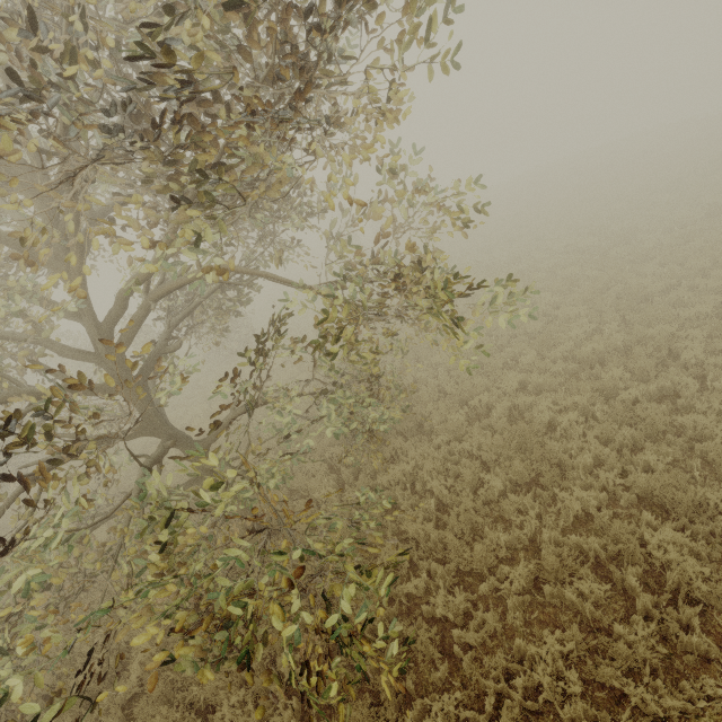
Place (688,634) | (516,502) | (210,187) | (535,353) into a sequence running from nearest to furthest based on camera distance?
(210,187), (688,634), (516,502), (535,353)

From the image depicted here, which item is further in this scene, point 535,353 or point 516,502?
point 535,353

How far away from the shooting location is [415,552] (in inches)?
256

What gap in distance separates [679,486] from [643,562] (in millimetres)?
1427

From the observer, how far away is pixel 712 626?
14.9 feet

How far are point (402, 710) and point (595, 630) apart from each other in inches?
108

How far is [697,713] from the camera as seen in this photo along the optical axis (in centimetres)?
398

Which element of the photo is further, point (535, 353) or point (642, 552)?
point (535, 353)

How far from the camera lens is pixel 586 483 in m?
6.58

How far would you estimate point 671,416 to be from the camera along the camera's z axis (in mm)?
7332

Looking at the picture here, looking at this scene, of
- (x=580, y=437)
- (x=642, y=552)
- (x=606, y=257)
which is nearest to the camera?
(x=642, y=552)

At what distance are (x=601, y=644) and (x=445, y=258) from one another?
5062mm

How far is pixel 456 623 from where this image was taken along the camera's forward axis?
538 centimetres

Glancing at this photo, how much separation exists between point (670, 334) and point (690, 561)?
20.1 ft

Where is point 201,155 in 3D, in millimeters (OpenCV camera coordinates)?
(-1250, -1612, 2826)

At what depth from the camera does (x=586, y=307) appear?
36.7 feet

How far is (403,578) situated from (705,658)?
3.98 meters

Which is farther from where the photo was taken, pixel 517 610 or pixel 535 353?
pixel 535 353

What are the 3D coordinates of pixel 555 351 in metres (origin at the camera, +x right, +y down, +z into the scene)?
(5.43, -0.27, 10.08)

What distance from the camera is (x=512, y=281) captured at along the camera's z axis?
4.83 metres

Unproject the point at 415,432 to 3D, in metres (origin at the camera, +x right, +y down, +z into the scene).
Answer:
(1.46, 1.91, 9.61)
